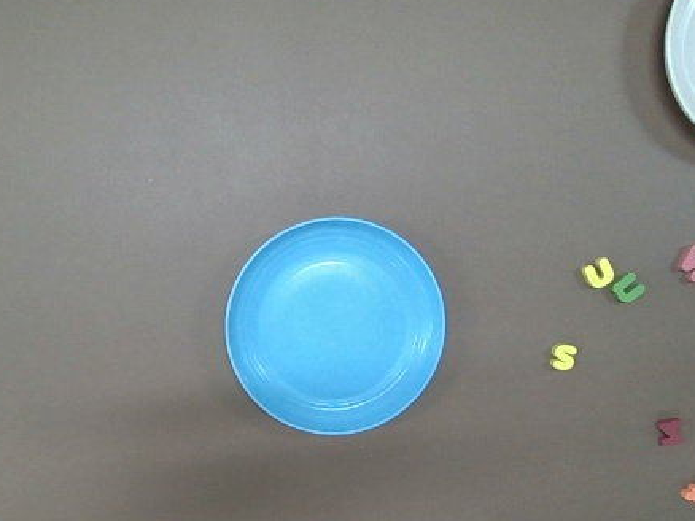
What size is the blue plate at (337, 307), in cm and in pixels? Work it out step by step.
Real size ~ 19.5 cm
Edges: (226, 326), (444, 326)
Size in the image = 444 - 226 = 218 px
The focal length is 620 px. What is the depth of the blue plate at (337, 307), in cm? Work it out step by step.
Depth = focal length * real size / size in the image = 620 * 19.5 / 218 = 55.5 cm
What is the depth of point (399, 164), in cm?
55.5
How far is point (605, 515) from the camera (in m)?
0.601
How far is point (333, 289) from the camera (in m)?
0.567
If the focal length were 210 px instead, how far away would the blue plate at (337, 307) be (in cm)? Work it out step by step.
Depth = focal length * real size / size in the image = 210 * 19.5 / 218 = 18.8 cm
